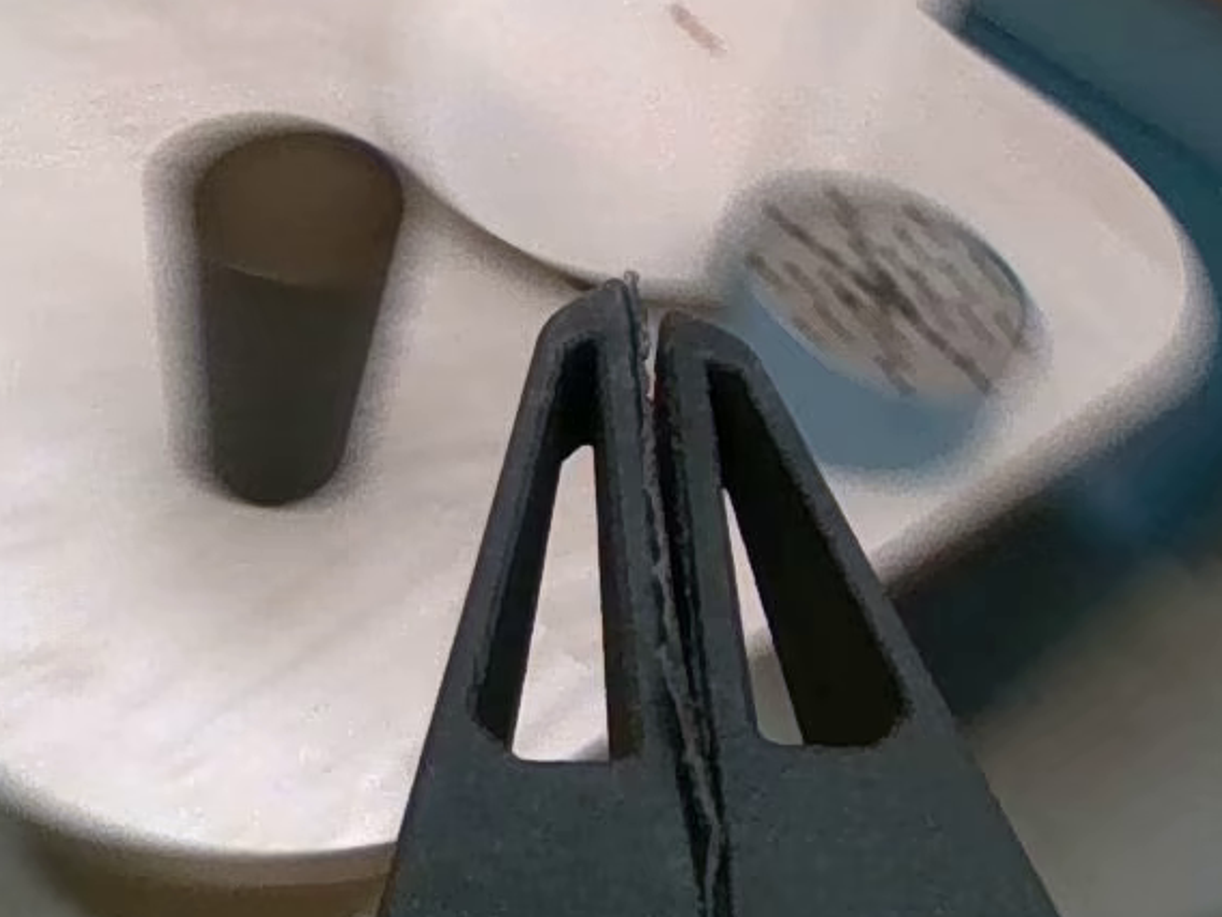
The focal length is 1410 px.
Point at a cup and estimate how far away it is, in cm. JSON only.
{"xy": [297, 196], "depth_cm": 45.6}
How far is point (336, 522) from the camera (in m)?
0.51
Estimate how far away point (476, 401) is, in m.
0.57
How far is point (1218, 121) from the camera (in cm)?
141.9
